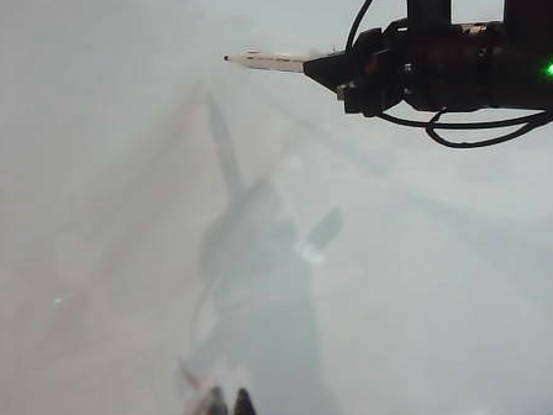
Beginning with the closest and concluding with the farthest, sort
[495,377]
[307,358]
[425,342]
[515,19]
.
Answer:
1. [515,19]
2. [307,358]
3. [425,342]
4. [495,377]

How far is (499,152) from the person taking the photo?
2.279ft

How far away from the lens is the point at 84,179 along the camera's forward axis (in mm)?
528

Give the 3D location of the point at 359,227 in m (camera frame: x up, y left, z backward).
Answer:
(-0.023, -0.095, -0.641)

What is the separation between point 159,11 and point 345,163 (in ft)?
0.822

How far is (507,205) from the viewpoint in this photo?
712 mm

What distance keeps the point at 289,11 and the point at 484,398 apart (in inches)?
21.66

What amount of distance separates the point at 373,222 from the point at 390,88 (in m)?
0.282

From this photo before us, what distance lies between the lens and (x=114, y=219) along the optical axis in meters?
0.544

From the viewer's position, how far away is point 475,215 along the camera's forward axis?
696 millimetres

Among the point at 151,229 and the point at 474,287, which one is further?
the point at 474,287

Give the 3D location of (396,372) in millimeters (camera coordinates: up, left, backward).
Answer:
(-200, -146, -691)

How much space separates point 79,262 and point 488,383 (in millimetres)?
539

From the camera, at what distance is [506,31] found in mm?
347

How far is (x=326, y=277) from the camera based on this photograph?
25.03 inches

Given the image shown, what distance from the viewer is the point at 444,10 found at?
381mm

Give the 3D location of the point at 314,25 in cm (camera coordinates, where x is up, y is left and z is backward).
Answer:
(19.2, -4.0, -58.2)

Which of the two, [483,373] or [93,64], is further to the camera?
[483,373]

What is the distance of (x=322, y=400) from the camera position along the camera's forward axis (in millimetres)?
659

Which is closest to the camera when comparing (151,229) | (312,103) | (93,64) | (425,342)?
(93,64)

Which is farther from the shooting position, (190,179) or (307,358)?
(307,358)

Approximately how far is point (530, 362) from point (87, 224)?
0.603 m

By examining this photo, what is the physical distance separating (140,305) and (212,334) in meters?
0.084
